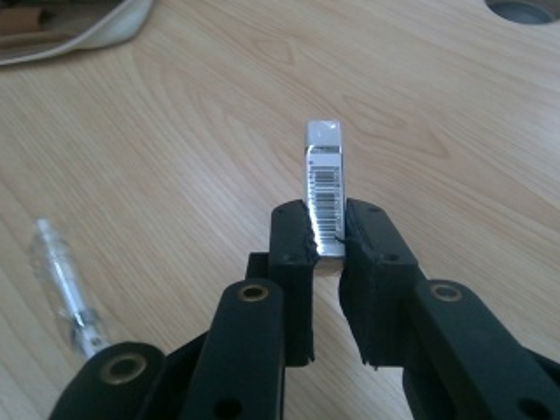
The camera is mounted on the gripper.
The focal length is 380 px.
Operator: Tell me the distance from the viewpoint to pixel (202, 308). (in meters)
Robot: 0.151
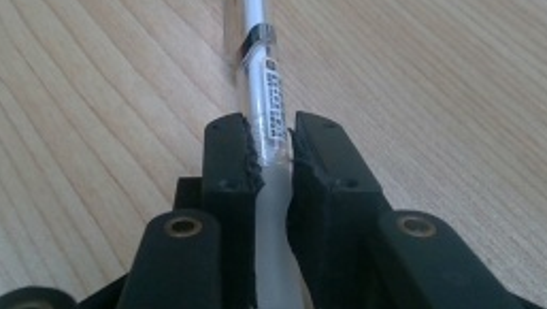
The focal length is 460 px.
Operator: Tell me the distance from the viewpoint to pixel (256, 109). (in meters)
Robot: 0.096
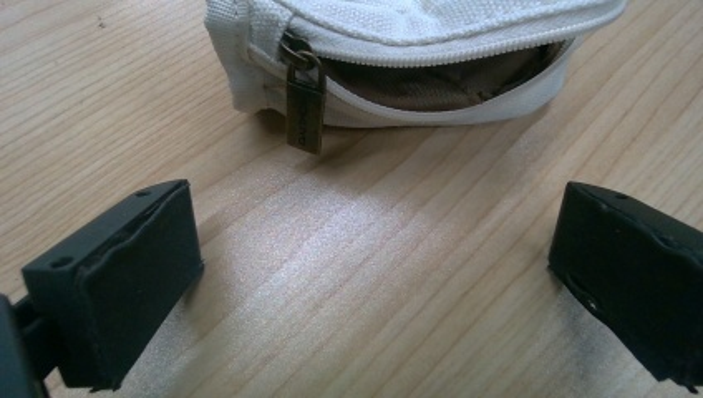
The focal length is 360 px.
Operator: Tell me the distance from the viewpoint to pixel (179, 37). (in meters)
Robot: 0.126
